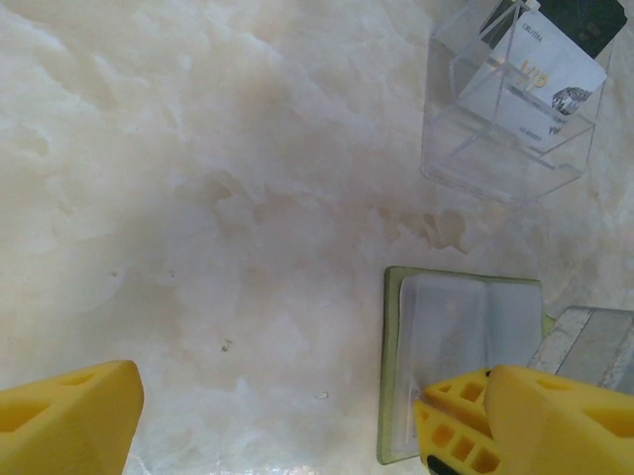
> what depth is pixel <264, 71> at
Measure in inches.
7.3 inches
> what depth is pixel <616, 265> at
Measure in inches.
14.8 inches
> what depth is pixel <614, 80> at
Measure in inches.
15.8 inches
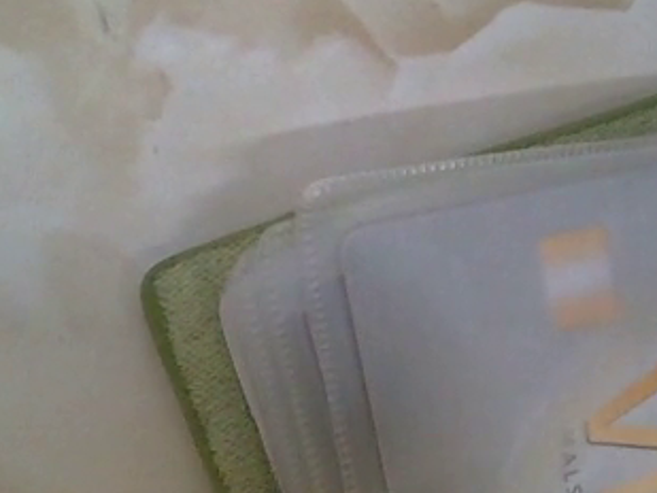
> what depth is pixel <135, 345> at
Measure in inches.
3.7 inches
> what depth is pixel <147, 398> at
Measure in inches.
3.7 inches
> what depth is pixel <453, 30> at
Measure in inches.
4.1 inches
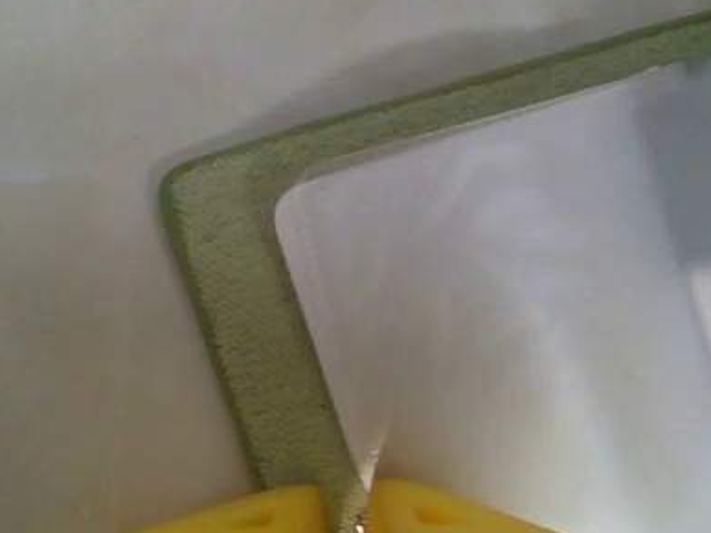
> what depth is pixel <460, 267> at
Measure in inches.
3.9 inches
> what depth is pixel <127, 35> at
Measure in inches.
3.2 inches
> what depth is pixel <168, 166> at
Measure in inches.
3.3 inches
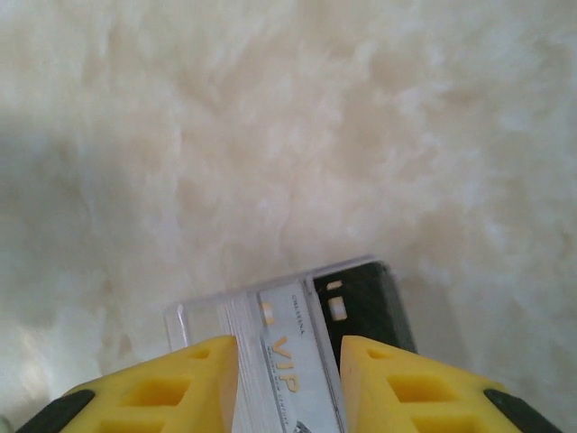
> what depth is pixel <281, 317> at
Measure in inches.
6.9 inches
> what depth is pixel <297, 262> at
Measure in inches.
9.2 inches
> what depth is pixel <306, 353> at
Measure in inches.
6.6 inches
